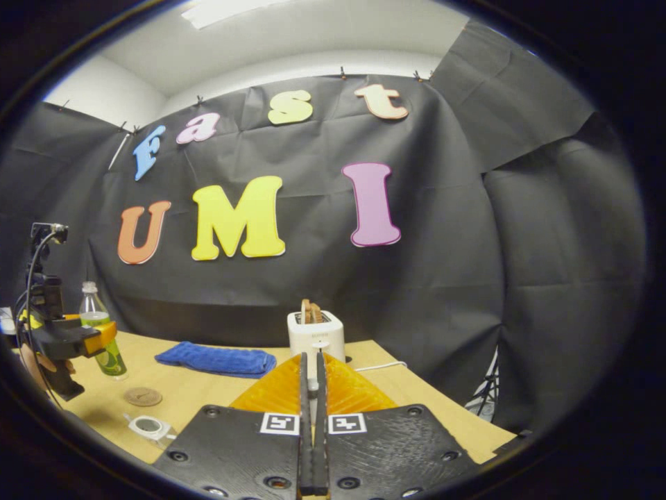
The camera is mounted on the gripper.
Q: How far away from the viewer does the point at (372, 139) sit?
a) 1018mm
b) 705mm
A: b
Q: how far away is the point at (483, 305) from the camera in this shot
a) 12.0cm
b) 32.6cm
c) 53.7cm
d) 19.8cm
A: c
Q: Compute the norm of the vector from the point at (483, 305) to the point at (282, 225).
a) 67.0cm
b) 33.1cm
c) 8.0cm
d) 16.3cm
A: a
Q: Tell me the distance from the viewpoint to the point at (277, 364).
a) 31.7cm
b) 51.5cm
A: b
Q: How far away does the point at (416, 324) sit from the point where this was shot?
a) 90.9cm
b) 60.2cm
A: b
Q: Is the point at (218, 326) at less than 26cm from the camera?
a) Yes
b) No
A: b
